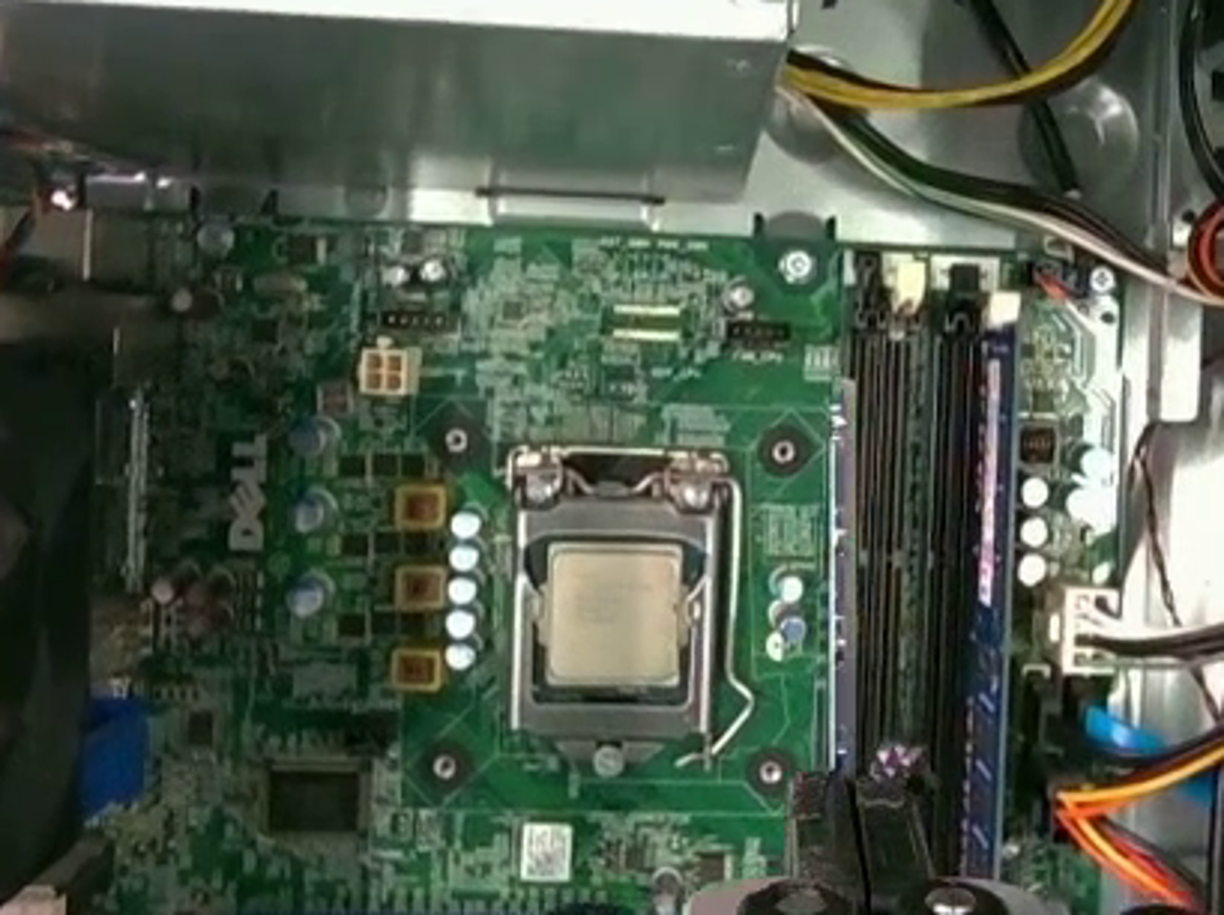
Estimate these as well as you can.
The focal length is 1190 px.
(1) What is the longest dimension of the CPU socket at [626, 533]?
Solution: Approx. 0.07 m.
(2) Is the CPU socket at [626, 533]'s width under 0.02 m? Yes or no?
Solution: No.
